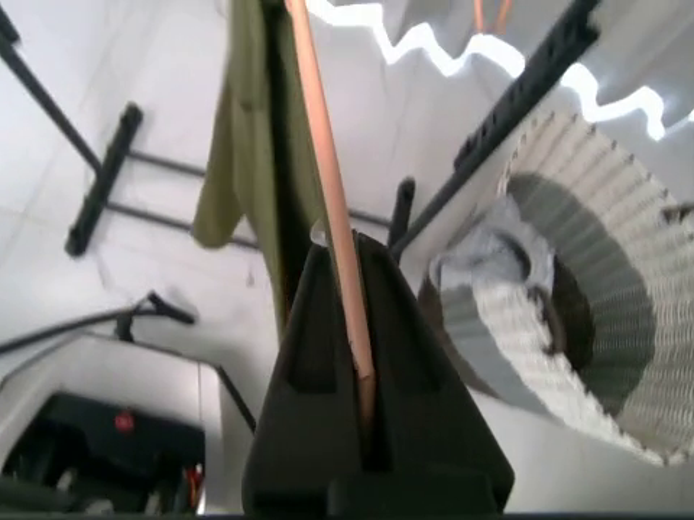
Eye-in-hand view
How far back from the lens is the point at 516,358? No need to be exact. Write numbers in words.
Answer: Seven hundred fifty-eight millimetres
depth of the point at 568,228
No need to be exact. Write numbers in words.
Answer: Nine hundred eighty millimetres
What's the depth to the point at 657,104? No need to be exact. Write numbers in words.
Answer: One thousand three hundred thirty-five millimetres
